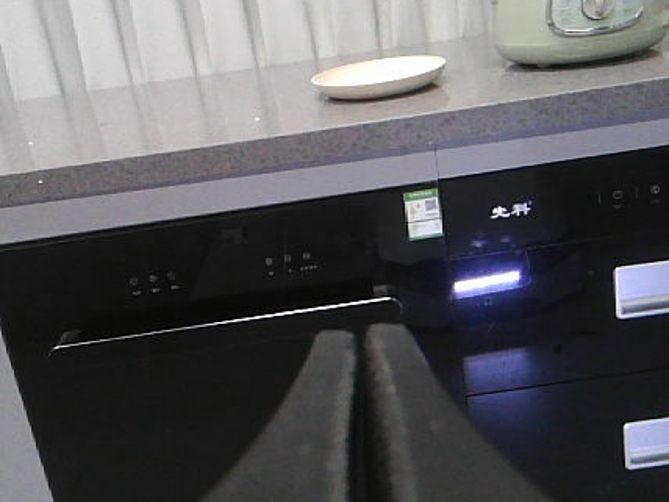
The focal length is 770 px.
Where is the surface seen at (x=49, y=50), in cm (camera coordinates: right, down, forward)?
(-57.4, -40.3, 154.6)

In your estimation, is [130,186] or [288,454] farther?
[130,186]

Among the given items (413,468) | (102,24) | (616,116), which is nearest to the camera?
(413,468)

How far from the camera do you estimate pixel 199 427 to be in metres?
1.08

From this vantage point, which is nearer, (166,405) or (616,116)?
(616,116)

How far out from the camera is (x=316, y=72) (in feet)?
4.43

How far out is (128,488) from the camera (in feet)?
3.66

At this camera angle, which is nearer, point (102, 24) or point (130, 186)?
point (130, 186)

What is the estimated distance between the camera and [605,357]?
1054mm

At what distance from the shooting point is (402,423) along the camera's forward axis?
89 mm

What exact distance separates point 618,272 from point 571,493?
344 mm

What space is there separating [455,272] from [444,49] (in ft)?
1.82

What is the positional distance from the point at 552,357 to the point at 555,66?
1.315 feet

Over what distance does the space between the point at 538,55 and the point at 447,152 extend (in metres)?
0.22

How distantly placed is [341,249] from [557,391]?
363 millimetres

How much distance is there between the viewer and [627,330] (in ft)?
3.41

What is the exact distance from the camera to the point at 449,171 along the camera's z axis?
0.96m

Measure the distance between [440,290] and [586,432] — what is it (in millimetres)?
305

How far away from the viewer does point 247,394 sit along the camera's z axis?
106.3 centimetres

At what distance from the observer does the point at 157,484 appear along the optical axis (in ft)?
3.65

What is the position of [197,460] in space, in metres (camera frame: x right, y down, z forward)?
(-0.188, 0.287, 1.100)

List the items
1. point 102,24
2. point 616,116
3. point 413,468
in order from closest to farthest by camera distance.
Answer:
point 413,468
point 616,116
point 102,24

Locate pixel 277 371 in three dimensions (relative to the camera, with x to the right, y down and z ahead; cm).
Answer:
(-7.7, 16.0, 105.1)
